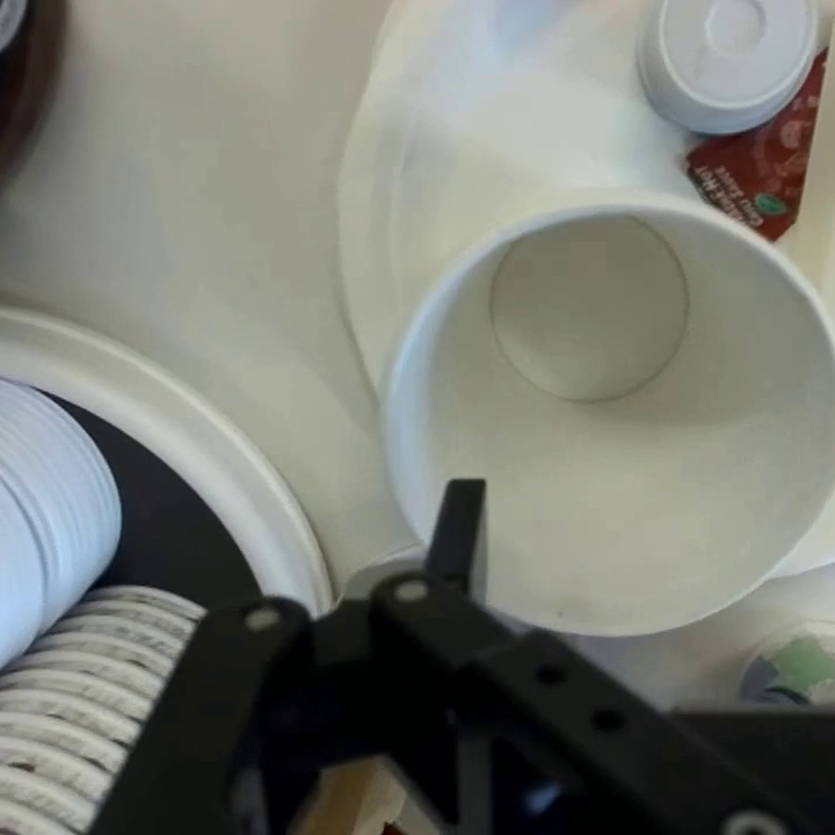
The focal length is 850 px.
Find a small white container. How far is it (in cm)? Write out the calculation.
Location: (725, 56)
Edge pixels: (638, 67), (811, 67)
Size in the image = 811 - 638 = 173 px
Actual size ≈ 4.7 cm
Depth = focal length · actual size / size in the image = 850 · 4.7 / 173 = 23.1 cm
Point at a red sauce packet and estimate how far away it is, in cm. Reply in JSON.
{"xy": [746, 166], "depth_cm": 25.1}
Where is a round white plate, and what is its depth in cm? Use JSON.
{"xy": [503, 114], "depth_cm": 25.1}
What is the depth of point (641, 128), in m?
0.254
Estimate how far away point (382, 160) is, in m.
0.248
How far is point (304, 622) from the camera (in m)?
0.110
